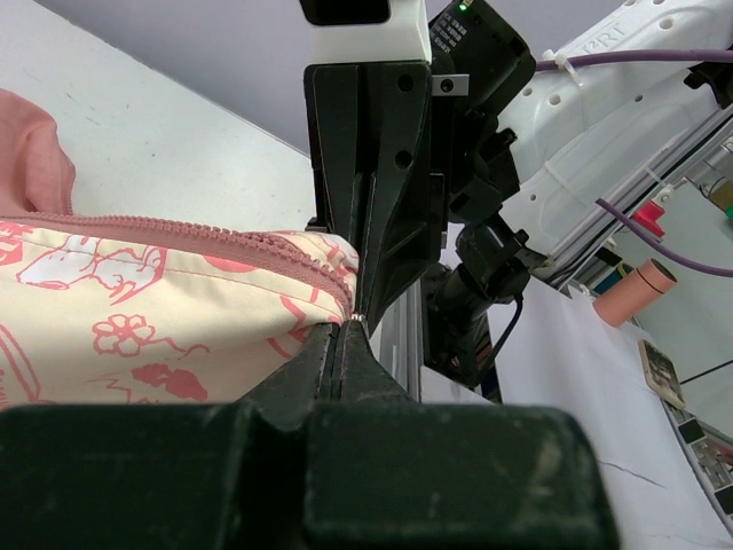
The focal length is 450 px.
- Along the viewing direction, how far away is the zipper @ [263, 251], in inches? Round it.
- 5 inches
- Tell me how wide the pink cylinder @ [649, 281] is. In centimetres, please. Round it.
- 6 centimetres
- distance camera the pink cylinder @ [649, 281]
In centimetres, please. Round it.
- 79 centimetres
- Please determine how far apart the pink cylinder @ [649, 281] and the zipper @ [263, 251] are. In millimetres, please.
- 852 millimetres
